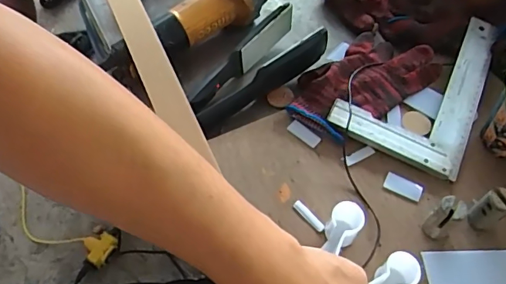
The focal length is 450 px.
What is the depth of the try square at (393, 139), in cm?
57.1
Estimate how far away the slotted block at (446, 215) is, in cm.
44.3
